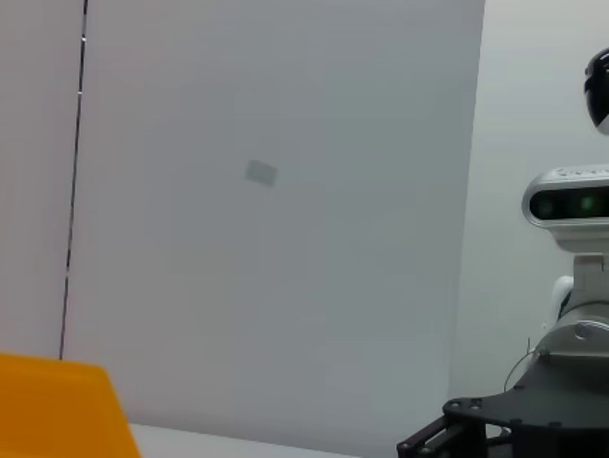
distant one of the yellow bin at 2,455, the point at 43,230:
The point at 43,230
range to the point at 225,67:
85 cm
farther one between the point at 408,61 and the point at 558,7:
The point at 558,7
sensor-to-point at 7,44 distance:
79 cm
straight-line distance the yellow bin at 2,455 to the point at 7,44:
41 cm
